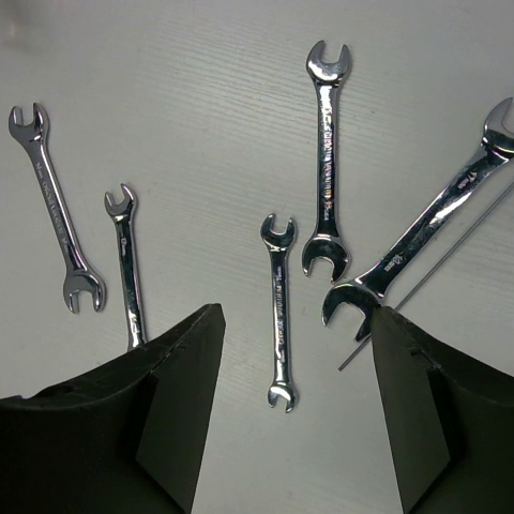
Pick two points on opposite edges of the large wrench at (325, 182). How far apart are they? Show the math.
Real size ≈ 12.6 cm
Opposite edges: (325, 258), (327, 63)
Apparent size = sqrt((327 - 325)^2 + (258 - 63)^2) = 195 px
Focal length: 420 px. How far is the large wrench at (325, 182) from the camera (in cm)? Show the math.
Depth = focal length * real size / apparent size = 420 * 12.6 / 195 = 27.1 cm
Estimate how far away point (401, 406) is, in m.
0.106
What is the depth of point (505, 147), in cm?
25.1
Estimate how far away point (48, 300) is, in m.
0.331
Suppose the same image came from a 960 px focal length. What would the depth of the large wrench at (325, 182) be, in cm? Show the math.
Depth = focal length * real size / apparent size = 960 * 12.6 / 195 = 62.0 cm
